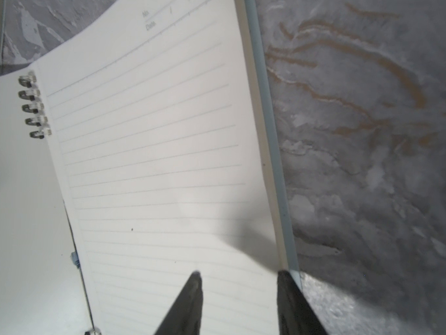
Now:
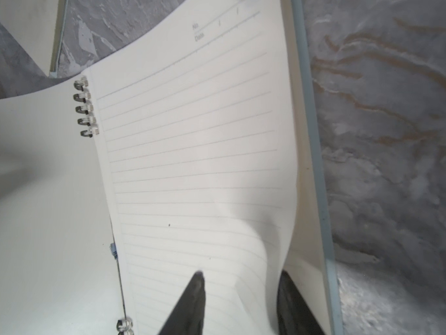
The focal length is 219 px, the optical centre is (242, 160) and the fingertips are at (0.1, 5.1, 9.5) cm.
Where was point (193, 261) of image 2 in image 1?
[159, 265]
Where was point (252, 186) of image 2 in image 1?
[215, 184]
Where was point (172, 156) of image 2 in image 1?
[130, 155]
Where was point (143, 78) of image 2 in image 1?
[95, 71]
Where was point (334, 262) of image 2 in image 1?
[296, 257]
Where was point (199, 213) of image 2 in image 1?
[161, 215]
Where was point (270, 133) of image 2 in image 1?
[231, 128]
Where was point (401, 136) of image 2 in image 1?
[357, 126]
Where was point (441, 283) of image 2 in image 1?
[398, 271]
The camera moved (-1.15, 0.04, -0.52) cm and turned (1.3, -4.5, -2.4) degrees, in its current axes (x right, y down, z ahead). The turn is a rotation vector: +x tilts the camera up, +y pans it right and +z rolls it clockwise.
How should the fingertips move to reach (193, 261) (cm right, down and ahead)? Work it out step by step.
In image 1: (159, 265)
Lens distortion: small
Corrected for the turn = (159, 265) rotated by (-1.3, 4.5, 2.4) degrees = (173, 265)
Parallax in x = 173 − 193 = -20 px
Pixels from centre = 173 − 242 = -69 px
Depth = (focal length × move right − pixels from centre × move ahead) ÷ parallax = (219 × (-1.15) − (-69) × (-0.52)) ÷ (-20) = (-251.85 − 35.88) ÷ (-20) = -287.73 ÷ (-20) = 14.4 cm
Right of the camera ≈ -3.2 cm
Down from the camera ≈ 6.2 cm
Offset = (right, down, depth) − fingertips = (-3.2, 6.2, 14.4) − (0.1, 5.1, 9.5) = (-3.3, 1.1, 4.9) cm
Between the fingers? no
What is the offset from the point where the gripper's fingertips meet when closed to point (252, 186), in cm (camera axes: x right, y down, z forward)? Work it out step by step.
In image 1: (215, 184)
Lens distortion: small
Corrected for the turn = (215, 184) rotated by (-1.3, 4.5, 2.4) degrees = (231, 188)
Parallax in x = 231 − 252 = -21 px
Pixels from centre = 231 − 242 = -11 px
Depth = (focal length × move right − pixels from centre × move ahead) ÷ parallax = (219 × (-1.15) − (-11) × (-0.52)) ÷ (-21) = (-251.85 − 5.72) ÷ (-21) = -257.57 ÷ (-21) = 12.3 cm
Right of the camera = (x − centre x) × depth ÷ focal length = (252 − 242) × 12.3 ÷ 219 = 0.6 cm
Down from the camera = (y − centre y) × depth ÷ focal length = (186 − 160) × 12.3 ÷ 219 = 1.5 cm
Offset = (right, down, depth) − fingertips = (0.6, 1.5, 12.3) − (0.1, 5.1, 9.5) = (0.5, -3.6, 2.8) cm
Between the fingers? no
